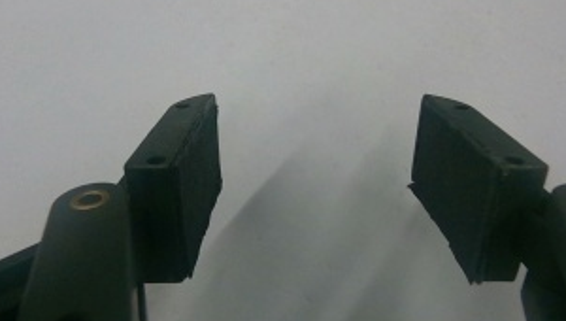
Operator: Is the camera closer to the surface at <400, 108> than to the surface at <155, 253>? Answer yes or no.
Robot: No
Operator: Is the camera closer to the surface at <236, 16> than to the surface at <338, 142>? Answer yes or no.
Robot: No
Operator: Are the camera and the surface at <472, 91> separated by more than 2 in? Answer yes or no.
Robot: Yes
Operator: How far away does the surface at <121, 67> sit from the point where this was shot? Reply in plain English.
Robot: About 5.7 in.
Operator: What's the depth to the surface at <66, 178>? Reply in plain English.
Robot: 4.9 in.
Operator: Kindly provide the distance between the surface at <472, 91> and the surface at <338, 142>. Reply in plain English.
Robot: They're about 1.8 in apart.
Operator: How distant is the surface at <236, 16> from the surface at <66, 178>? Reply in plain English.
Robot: 3.2 in or so.
